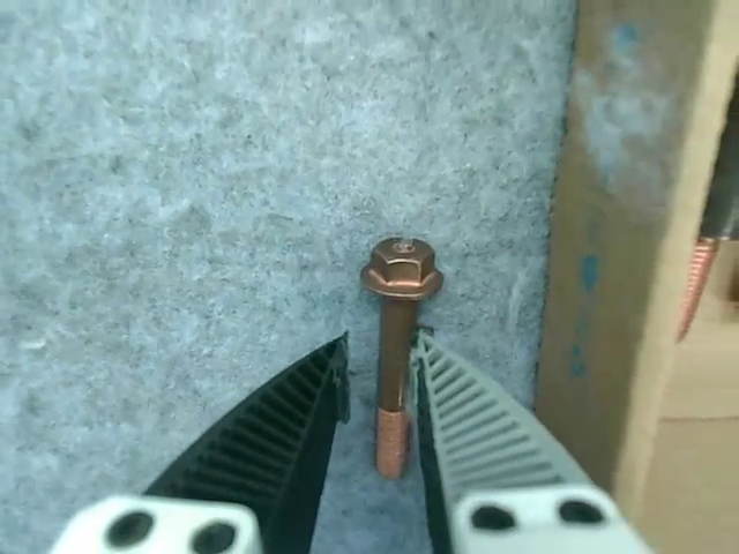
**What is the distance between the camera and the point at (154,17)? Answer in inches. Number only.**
4.6

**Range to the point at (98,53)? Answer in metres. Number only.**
0.119

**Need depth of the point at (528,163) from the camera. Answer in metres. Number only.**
0.129

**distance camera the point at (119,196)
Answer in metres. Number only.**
0.131

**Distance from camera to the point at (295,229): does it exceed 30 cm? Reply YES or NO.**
NO

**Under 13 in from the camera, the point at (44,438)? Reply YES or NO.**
YES

